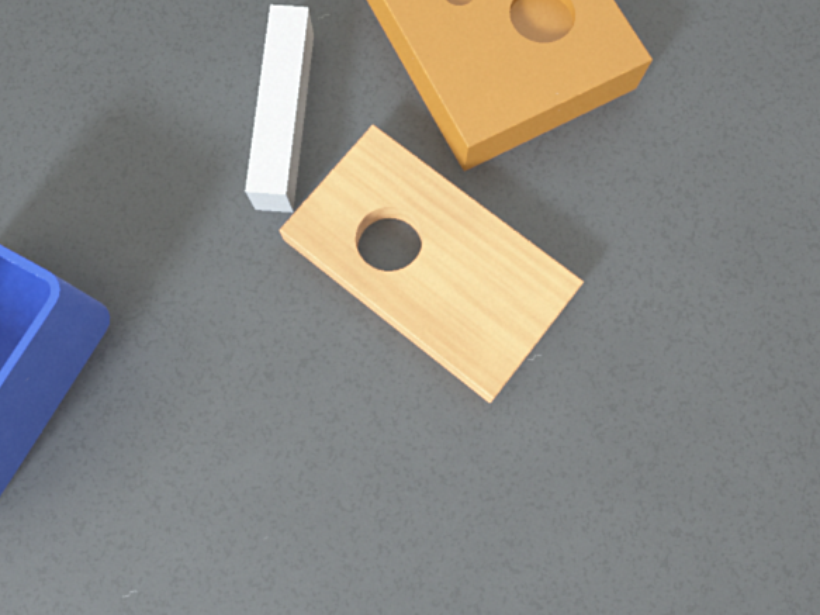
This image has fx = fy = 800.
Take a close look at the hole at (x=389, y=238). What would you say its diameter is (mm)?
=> 28
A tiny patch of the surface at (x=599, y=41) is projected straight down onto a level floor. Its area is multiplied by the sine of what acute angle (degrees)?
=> 90
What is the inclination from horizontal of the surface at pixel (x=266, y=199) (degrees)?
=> 89
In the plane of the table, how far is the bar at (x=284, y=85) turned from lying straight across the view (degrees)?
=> 86
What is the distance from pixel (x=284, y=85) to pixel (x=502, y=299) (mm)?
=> 128
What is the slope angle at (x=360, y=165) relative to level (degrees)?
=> 0
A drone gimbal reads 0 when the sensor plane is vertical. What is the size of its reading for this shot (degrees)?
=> 77
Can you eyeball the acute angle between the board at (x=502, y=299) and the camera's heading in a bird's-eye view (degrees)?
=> 52
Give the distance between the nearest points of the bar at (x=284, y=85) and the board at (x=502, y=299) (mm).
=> 5
